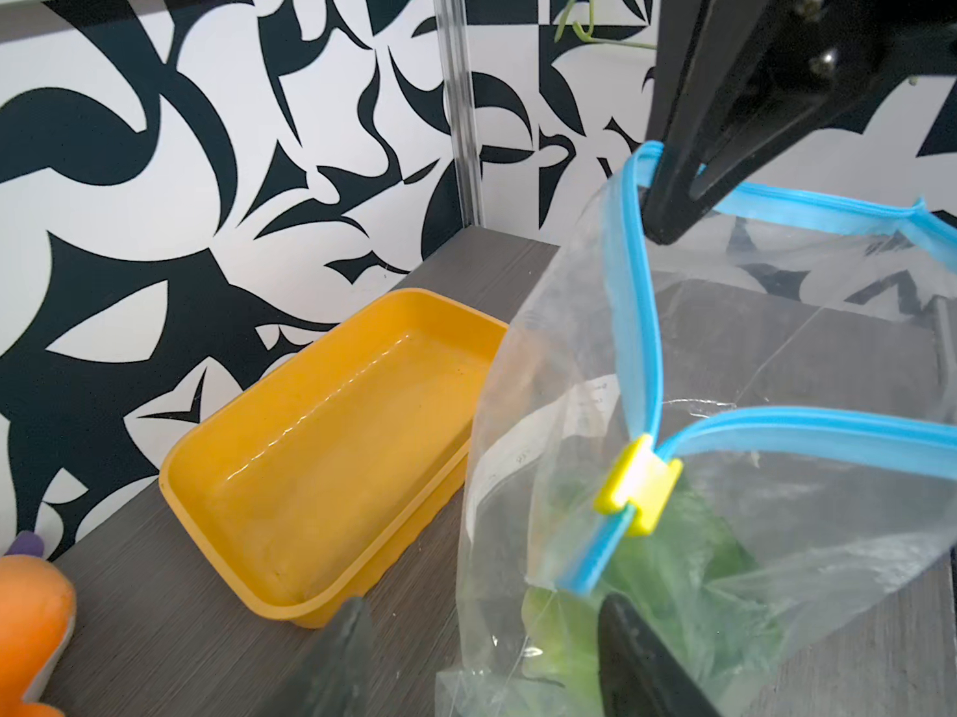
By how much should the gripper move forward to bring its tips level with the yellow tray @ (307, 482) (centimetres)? 29.8 cm
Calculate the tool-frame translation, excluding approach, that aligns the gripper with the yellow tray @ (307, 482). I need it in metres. left 0.179 m and down 0.214 m
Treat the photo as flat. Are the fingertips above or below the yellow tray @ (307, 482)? below
